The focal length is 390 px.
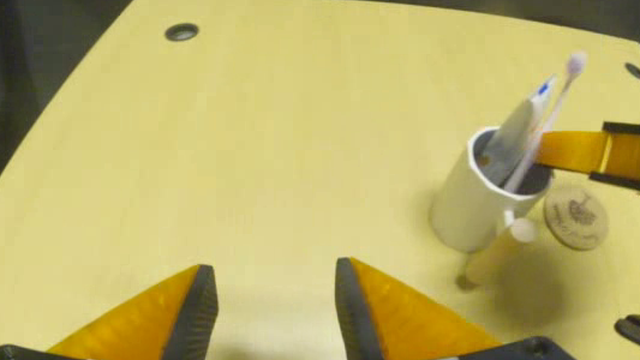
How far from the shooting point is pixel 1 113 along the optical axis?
72.4cm

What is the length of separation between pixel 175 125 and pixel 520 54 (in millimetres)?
576

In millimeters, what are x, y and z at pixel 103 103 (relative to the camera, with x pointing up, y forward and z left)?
(104, 434, 285)

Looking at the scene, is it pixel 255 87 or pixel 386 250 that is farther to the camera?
pixel 255 87

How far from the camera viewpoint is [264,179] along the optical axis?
384mm

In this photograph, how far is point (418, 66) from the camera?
52.0 centimetres

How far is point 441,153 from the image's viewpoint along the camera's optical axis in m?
0.42

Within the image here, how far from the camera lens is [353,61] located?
518 millimetres

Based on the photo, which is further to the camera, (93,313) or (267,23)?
(267,23)

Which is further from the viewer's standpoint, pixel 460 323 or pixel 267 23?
pixel 267 23

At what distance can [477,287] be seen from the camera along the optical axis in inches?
12.73

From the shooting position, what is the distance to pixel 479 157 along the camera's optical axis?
0.32 m

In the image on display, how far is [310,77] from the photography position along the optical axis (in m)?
0.49

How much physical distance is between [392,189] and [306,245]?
11.1 centimetres

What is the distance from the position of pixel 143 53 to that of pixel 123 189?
11.04 inches

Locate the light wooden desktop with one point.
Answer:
[250,150]

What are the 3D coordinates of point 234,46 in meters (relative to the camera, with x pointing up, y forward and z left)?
(0.227, 0.527, 0.127)

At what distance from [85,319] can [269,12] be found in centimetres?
59.5
